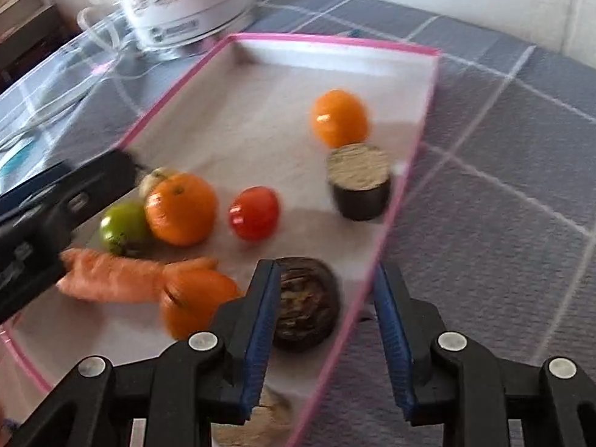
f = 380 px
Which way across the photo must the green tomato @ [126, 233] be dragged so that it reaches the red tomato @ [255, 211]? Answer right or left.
Right
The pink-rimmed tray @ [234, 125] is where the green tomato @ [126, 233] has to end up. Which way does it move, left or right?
Right
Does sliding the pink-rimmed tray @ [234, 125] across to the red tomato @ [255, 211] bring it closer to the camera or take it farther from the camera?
Closer
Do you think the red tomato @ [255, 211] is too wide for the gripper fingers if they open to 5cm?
No
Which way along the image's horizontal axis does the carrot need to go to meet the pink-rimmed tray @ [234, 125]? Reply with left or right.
Right
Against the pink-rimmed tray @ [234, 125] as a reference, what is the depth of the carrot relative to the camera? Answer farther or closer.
Closer
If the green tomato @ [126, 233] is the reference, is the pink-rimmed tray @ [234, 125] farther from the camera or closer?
Farther
